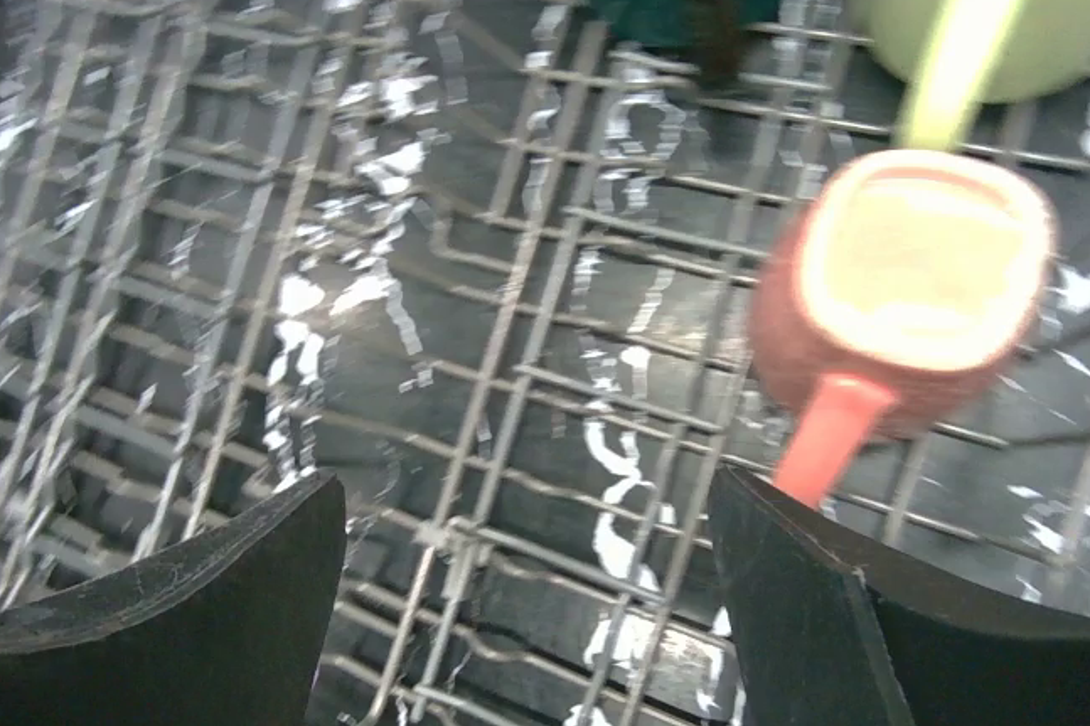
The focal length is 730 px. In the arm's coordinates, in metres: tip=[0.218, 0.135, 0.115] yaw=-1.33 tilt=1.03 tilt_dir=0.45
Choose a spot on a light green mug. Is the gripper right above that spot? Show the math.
Light green mug: at (991, 37)
Going straight down, the gripper lands at: (628, 478)
Error right in the picture ≈ 0.098 m
Error up in the picture ≈ 0.095 m
Picture right, in the arm's axes = (cos(yaw), sin(yaw)) = (cos(-1.33), sin(-1.33)) = (0.238, -0.971)
Picture up, in the arm's axes = (-sin(yaw), cos(yaw)) = (0.971, 0.238)
Move = error right × picture right + error up × picture up = 0.098 × (0.238, -0.971) + 0.095 × (0.971, 0.238) = (0.116, -0.073) m
Goal = tip + move = (0.218, 0.135) + (0.116, -0.073) = (0.334, 0.062) m
Distance to move = √(0.116² + (-0.073)²) = 0.137 m
Lined up (within 0.02 m)? 0.137 ≥ 0.02, so no
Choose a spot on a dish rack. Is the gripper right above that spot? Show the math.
Dish rack: at (341, 226)
Going straight down, the gripper lands at: (628, 478)
Error right in the picture ≈ -0.113 m
Error up in the picture ≈ 0.100 m
Picture right, in the arm's axes = (cos(yaw), sin(yaw)) = (cos(-1.33), sin(-1.33)) = (0.238, -0.971)
Picture up, in the arm's axes = (-sin(yaw), cos(yaw)) = (0.971, 0.238)
Move = error right × picture right + error up × picture up = -0.113 × (0.238, -0.971) + 0.100 × (0.971, 0.238) = (0.070, 0.134) m
Goal = tip + move = (0.218, 0.135) + (0.070, 0.134) = (0.288, 0.269) m
Distance to move = √(0.070² + 0.134²) = 0.151 m
Lined up (within 0.02 m)? 0.151 ≥ 0.02, so no
